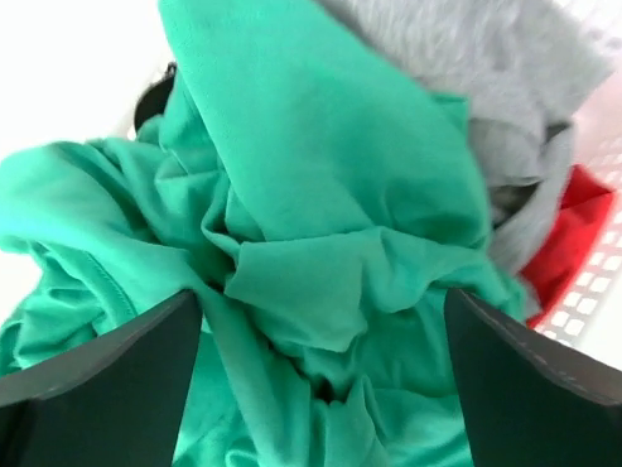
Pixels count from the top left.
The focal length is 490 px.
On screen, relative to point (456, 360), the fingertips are higher.
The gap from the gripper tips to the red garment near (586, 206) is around 14.3 cm.
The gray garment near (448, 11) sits 12.6 cm from the gripper's fingertips.
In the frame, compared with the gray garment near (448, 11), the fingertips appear lower.
